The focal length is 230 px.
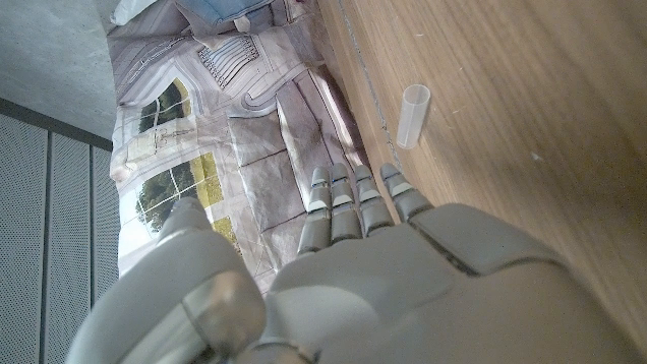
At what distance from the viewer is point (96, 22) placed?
89.0 centimetres

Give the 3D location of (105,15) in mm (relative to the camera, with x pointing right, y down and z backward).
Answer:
(-839, -586, -871)

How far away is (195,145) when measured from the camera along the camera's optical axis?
67.5cm

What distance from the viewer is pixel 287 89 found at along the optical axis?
27.88 inches

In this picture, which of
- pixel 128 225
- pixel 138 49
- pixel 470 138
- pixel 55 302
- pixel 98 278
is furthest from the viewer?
pixel 98 278

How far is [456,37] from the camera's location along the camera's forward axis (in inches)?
5.72

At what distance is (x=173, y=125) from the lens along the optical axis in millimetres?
732

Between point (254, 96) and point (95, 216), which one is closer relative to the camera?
point (254, 96)

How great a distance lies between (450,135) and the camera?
18.3 centimetres

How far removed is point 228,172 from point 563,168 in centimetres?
66.3

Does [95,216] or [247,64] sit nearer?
[247,64]

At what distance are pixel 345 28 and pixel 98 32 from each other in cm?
109.7

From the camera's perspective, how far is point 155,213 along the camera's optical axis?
64.4cm

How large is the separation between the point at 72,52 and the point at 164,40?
48.8cm

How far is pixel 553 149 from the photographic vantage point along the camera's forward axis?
0.333 ft

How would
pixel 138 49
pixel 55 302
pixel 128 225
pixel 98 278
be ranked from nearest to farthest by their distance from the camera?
pixel 128 225, pixel 138 49, pixel 55 302, pixel 98 278

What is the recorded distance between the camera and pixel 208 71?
0.77 m

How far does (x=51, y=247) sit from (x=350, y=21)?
1.58 metres

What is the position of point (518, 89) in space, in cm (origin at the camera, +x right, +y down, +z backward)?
(9.3, -4.0, -11.1)

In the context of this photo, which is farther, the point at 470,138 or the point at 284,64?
the point at 284,64

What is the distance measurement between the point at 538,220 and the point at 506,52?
0.08 metres

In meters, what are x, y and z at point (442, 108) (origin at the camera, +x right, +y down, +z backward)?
(0.094, -0.054, -0.184)

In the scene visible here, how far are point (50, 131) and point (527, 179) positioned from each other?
6.143ft
